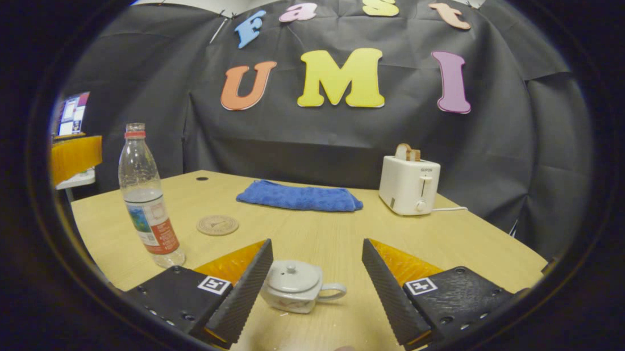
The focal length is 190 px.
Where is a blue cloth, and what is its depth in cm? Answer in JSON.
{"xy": [299, 196], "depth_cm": 53.2}
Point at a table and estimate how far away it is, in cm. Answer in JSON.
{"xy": [319, 231], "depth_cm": 37.0}
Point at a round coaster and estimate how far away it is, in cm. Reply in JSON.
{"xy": [217, 225], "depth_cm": 33.4}
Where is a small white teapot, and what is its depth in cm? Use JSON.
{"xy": [296, 288], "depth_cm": 12.9}
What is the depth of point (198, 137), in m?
1.08
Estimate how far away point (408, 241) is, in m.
0.32
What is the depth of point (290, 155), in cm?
85.8
